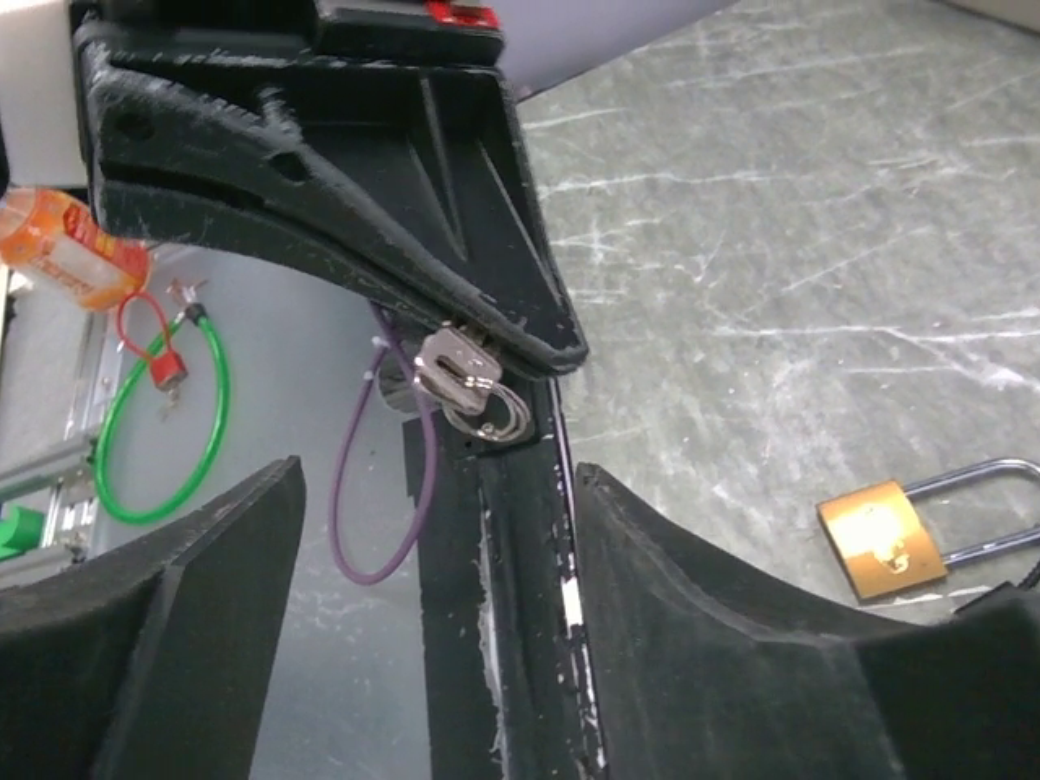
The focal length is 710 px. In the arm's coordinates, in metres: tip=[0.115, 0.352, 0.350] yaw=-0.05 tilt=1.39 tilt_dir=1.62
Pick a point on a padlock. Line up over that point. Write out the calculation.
Padlock: pixel (881, 540)
Spot straight below the gripper: (716, 660)
Gap right in the picture ~ 0.099 m
Gap up in the picture ~ 0.055 m
Picture right, in the arm's axes = (cos(yaw), sin(yaw)) = (cos(-0.05), sin(-0.05)) = (0.999, -0.050)
Picture up, in the arm's axes = (-sin(yaw), cos(yaw)) = (0.050, 0.999)
Move = gap right * picture right + gap up * picture up = 0.099 * (0.999, -0.050) + 0.055 * (0.050, 0.999) = (0.102, 0.050) m
New position = tip + move = (0.115, 0.352) + (0.102, 0.050) = (0.217, 0.402) m
Length of the move = sqrt(0.102**2 + 0.050**2) = 0.114 m
Already lined up (within 0.02 m)? 0.114 >= 0.02, so no
